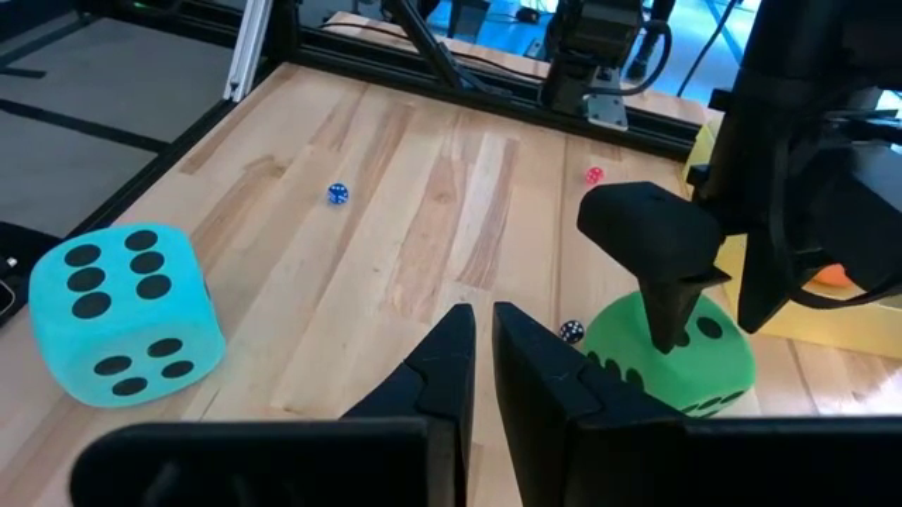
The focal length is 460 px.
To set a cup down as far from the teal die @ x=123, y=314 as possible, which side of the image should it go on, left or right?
right
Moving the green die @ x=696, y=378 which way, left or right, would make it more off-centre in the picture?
right
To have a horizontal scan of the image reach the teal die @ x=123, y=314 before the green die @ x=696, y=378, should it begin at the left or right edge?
left
